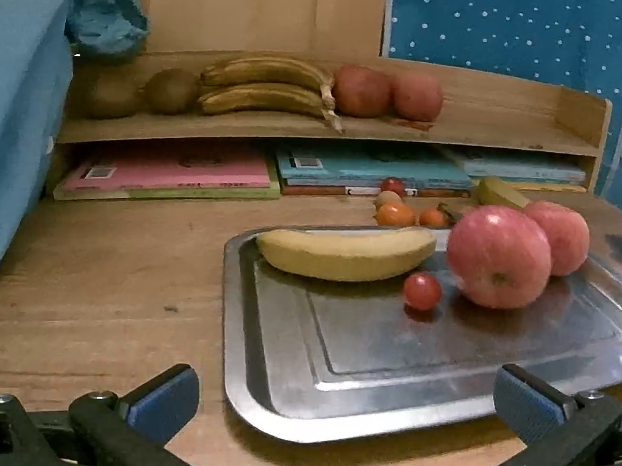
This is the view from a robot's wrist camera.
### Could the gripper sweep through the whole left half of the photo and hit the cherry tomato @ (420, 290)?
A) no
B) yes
A)

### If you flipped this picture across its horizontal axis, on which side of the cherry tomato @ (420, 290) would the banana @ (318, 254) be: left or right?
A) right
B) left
B)

